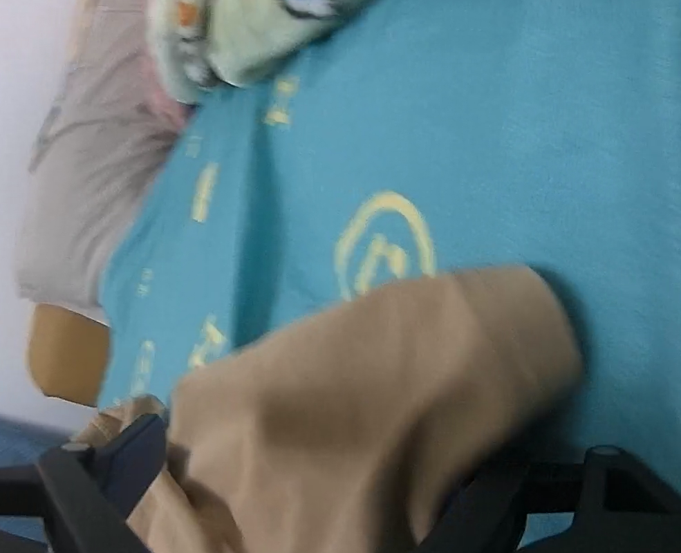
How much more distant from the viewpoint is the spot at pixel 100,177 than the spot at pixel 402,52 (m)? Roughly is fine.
roughly 0.50 m
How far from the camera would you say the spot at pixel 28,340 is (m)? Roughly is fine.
roughly 0.98 m
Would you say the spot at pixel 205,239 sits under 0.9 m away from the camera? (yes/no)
yes
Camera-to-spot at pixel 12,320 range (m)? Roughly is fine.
roughly 1.01 m
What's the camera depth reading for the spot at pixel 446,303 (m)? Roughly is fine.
roughly 0.12 m
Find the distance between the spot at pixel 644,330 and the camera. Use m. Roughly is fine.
roughly 0.12 m
